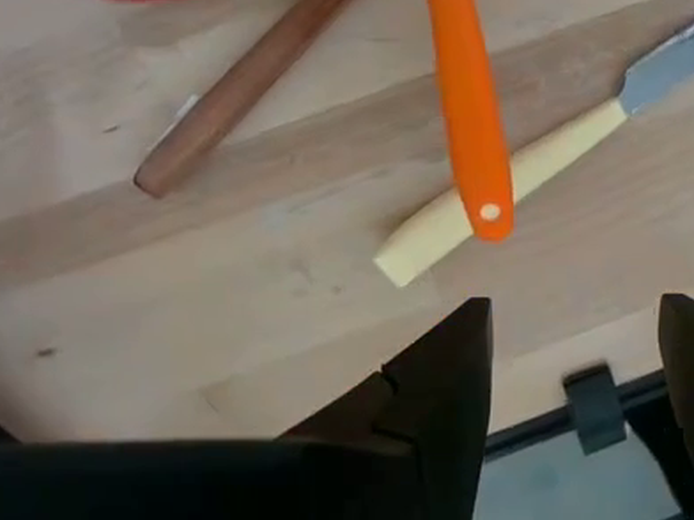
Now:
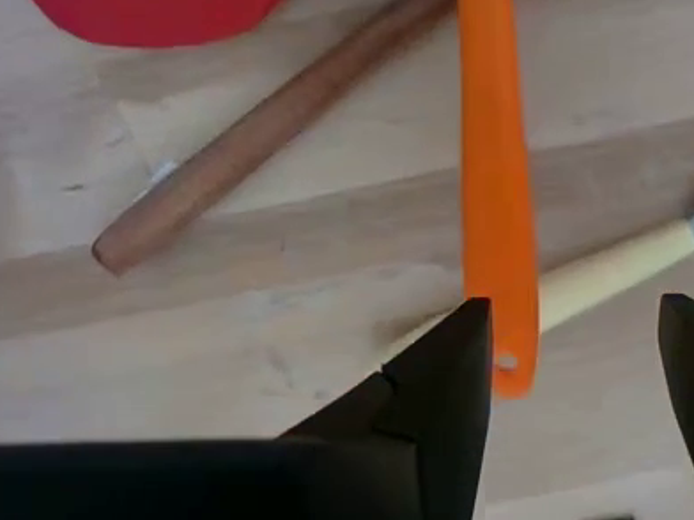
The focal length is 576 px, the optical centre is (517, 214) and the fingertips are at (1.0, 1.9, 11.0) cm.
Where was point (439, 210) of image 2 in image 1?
[419, 112]
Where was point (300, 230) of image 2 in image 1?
[306, 144]
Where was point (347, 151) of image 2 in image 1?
[339, 70]
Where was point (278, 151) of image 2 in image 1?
[281, 77]
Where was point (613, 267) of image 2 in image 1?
[564, 144]
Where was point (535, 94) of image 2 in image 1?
[484, 5]
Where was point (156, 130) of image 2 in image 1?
[175, 70]
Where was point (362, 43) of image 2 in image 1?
out of view
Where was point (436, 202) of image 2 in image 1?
[416, 106]
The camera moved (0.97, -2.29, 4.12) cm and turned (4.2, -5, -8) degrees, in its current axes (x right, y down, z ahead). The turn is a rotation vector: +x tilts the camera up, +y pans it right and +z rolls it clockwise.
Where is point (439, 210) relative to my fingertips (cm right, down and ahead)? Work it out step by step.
Same point in image 1: (419, 112)
Lens distortion: small
Corrected for the turn = (419, 112) rotated by (-4.2, 5, 8) degrees = (483, 147)
Parallax in y = 147 − 210 = -63 px
Pixels from centre = 147 − 214 = -67 px
Depth = (focal length × move down − pixels from centre × move ahead) ÷ parallax = (576 × (-2.29) − (-67) × 4.12) ÷ (-63) = (-1319.04 − (-276.04)) ÷ (-63) = -1043 ÷ (-63) = 16.6 cm
Right of the camera = (x − centre x) × depth ÷ focal length = (439 − 517) × 16.6 ÷ 576 = -2.2 cm
Down from the camera = (y − centre y) × depth ÷ focal length = (210 − 214) × 16.6 ÷ 576 = -0.1 cm
Offset = (right, down, depth) − fingertips = (-2.2, -0.1, 16.6) − (1.0, 1.9, 11.0) = (-3.2, -2.0, 5.6) cm
Would the fingertips close on that exact spot? no
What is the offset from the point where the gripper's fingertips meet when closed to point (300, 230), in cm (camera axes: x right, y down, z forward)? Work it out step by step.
Same point in image 1: (306, 144)
Lens distortion: small
Corrected for the turn = (306, 144) rotated by (-4.2, 5, 8) degrees = (371, 164)
Parallax in x = 371 − 300 = 71 px
Pixels from centre = 371 − 517 = -146 px
Depth = (focal length × move right − pixels from centre × move ahead) ÷ parallax = (576 × 0.97 − (-146) × 4.12) ÷ 71 = (558.72 − (-601.52)) ÷ 71 = 1160.24 ÷ 71 = 16.3 cm
Right of the camera = (x − centre x) × depth ÷ focal length = (300 − 517) × 16.3 ÷ 576 = -6.1 cm
Down from the camera = (y − centre y) × depth ÷ focal length = (230 − 214) × 16.3 ÷ 576 = 0.5 cm
Offset = (right, down, depth) − fingertips = (-6.1, 0.5, 16.3) − (1.0, 1.9, 11.0) = (-7.1, -1.4, 5.3) cm
Would the fingertips close on that exact spot? no
